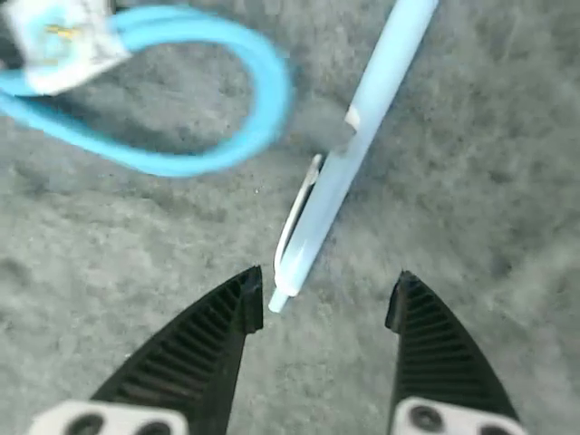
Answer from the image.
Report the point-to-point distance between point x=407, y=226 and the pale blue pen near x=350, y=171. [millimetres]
29

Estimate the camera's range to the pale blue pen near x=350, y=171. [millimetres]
138

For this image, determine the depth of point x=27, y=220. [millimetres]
146

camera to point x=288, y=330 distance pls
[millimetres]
160

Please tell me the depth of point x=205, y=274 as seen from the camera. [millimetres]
153

